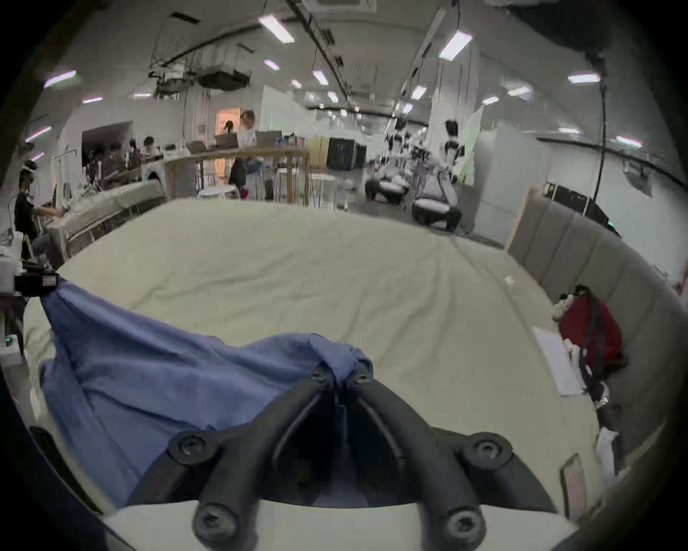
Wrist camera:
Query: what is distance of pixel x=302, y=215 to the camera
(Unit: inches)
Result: 32 inches
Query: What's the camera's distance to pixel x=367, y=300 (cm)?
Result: 41 centimetres
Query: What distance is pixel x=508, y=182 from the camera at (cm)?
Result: 203 centimetres
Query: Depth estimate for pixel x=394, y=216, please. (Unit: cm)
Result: 277 centimetres
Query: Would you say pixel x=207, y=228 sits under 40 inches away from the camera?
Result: Yes
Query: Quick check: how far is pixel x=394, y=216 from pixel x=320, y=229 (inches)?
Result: 92 inches
